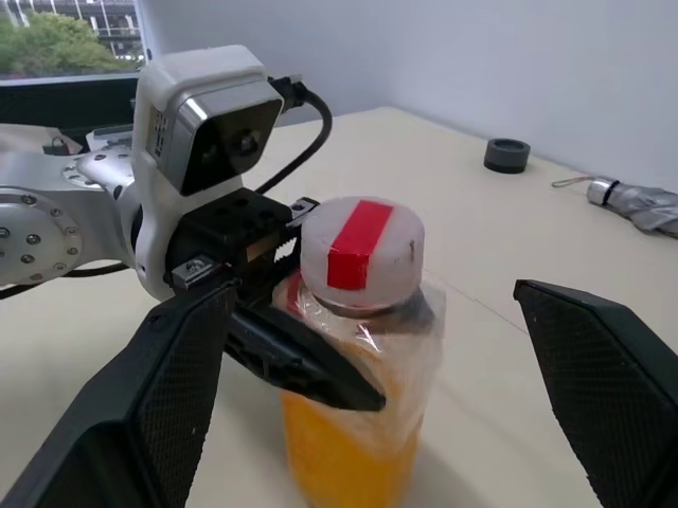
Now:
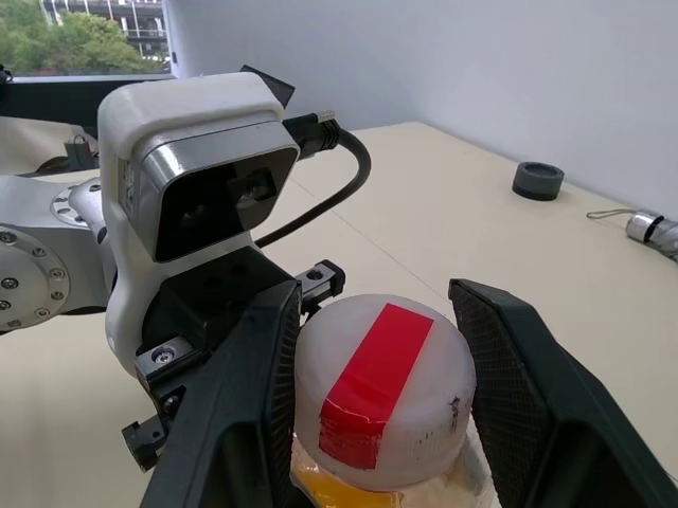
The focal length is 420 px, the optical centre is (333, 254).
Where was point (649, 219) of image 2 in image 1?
[607, 184]
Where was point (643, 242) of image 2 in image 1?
[602, 206]
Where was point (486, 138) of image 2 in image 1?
[457, 118]
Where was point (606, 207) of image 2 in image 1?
[569, 177]
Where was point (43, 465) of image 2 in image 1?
hidden
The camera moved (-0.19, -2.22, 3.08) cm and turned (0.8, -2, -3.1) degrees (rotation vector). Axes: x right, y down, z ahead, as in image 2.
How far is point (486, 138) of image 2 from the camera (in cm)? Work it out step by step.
Match in image 1: (457, 118)
Lens distortion: small
With the camera's turn undone = (457, 118) rotated by (-0.8, 2, 3.1) degrees = (480, 130)
Parallax in y = 130 - 138 = -8 px, too small to triangulate
Depth by eye ≈ 78.3 cm
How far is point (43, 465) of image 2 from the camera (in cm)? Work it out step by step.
Match in image 1: hidden, so can't triangulate
Depth by eye ≈ 25.4 cm
